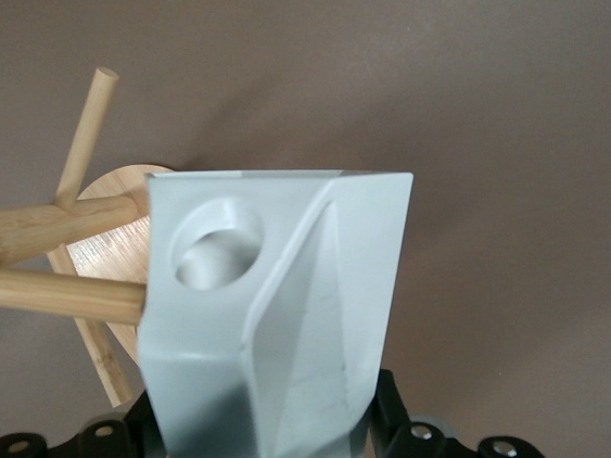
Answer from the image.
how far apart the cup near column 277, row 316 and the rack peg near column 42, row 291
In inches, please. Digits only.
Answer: 3
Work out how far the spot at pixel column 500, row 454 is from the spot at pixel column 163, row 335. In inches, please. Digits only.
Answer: 3
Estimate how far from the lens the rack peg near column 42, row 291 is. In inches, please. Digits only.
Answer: 5
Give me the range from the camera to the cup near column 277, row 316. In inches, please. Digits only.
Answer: 4
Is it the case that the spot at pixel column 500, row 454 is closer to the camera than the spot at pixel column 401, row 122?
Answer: yes
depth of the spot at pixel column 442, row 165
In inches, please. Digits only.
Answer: 14
